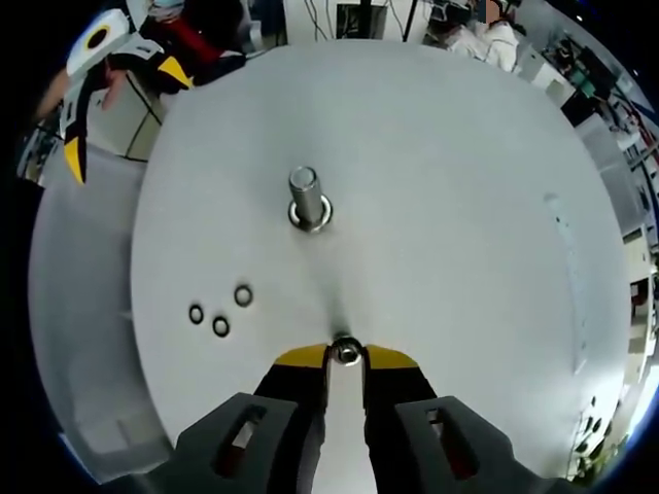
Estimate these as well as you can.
Looking through the camera, point [340, 172] is about 0.203 m away.
Between point [202, 172] and point [456, 394], the more distant from the lens is point [202, 172].
Between point [183, 297] and point [233, 180], the nearer to the camera turns out to be point [183, 297].
Point [196, 306] sits 0.168 m from the camera.
Point [215, 109] is at a depth of 0.235 m.
The segment joining point [233, 180] and point [340, 172] has a length of 0.111 m.
